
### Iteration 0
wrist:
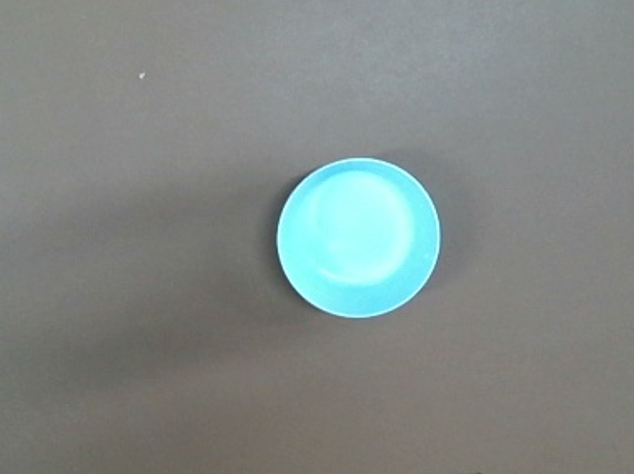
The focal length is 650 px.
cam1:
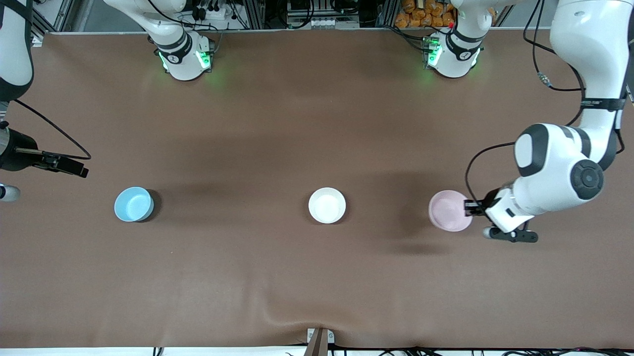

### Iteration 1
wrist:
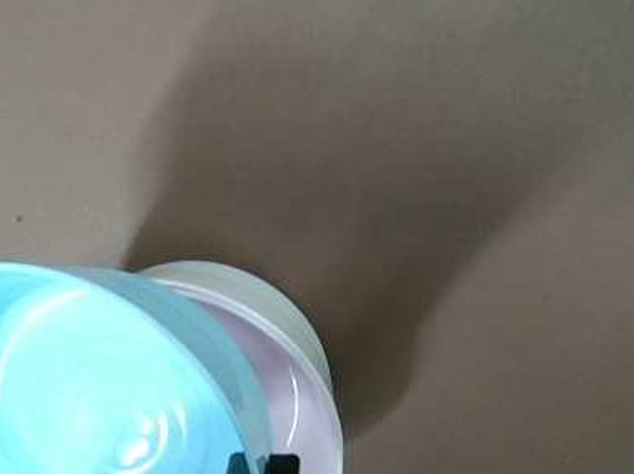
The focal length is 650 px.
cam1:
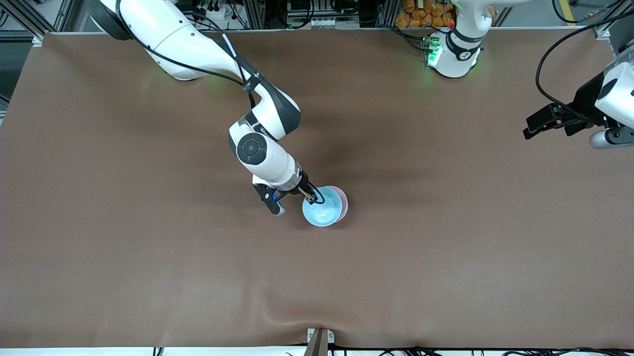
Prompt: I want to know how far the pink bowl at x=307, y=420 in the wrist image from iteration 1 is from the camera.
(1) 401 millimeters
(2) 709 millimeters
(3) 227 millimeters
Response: 3

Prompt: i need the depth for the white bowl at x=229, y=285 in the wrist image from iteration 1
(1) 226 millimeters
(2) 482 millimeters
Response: 1

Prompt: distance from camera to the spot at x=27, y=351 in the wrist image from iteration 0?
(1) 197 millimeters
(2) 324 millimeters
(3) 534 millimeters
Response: 3

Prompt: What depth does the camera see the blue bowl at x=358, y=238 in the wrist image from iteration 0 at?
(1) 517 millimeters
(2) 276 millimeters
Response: 1

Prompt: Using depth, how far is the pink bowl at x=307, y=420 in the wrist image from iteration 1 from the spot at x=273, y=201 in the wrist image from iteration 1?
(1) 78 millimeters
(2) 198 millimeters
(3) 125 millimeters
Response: 1

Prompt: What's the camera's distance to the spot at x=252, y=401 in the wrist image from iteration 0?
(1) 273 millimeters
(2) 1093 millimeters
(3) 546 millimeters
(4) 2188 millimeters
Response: 3

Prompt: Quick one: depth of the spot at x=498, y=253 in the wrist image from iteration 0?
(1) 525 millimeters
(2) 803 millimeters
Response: 1

